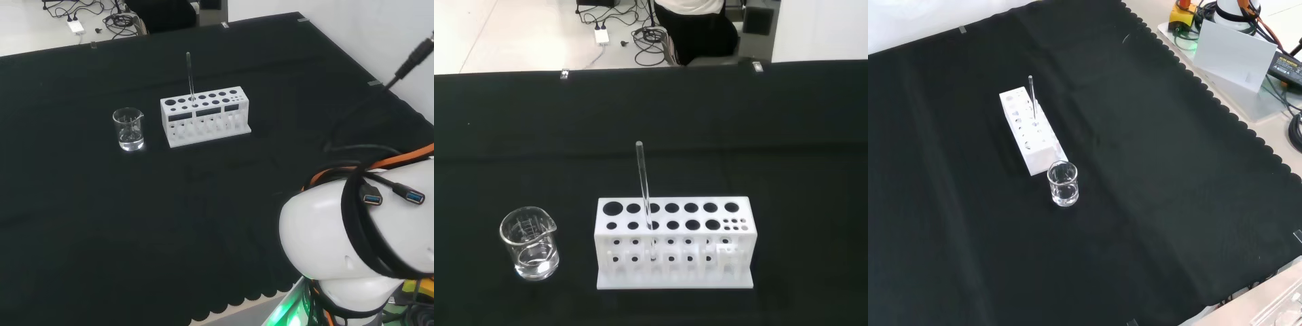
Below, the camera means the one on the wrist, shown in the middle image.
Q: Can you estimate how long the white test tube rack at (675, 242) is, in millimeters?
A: 227mm.
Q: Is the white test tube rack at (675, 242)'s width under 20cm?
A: Yes.
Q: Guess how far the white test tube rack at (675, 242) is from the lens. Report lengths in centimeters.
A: 59.2cm.
